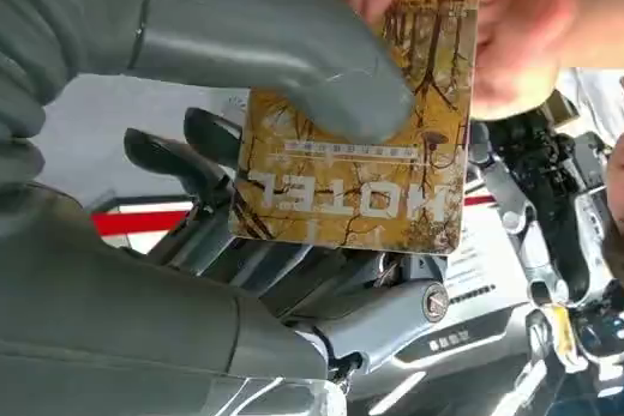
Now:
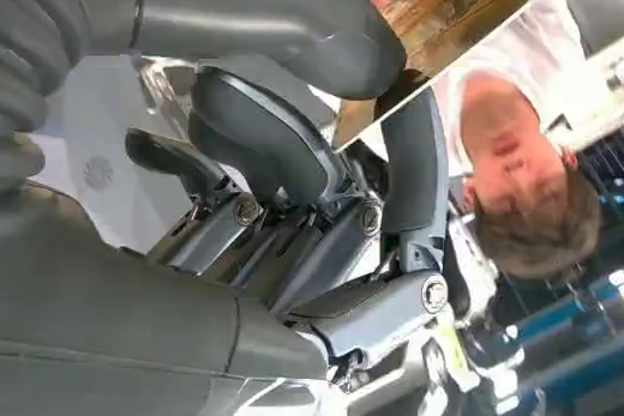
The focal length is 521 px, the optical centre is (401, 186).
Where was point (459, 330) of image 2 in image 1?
[572, 311]
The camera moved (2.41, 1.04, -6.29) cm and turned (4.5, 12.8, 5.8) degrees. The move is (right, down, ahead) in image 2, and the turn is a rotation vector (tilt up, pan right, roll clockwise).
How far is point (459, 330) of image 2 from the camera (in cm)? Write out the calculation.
Match in image 1: (572, 311)
Lens distortion: small
Without the rotation = (572, 311) rotated by (-4.5, -12.8, -5.8) degrees = (466, 336)
Parallax in x = 466 - 459 = 7 px, too small to triangulate
Estimated depth ≈ 204.5 cm
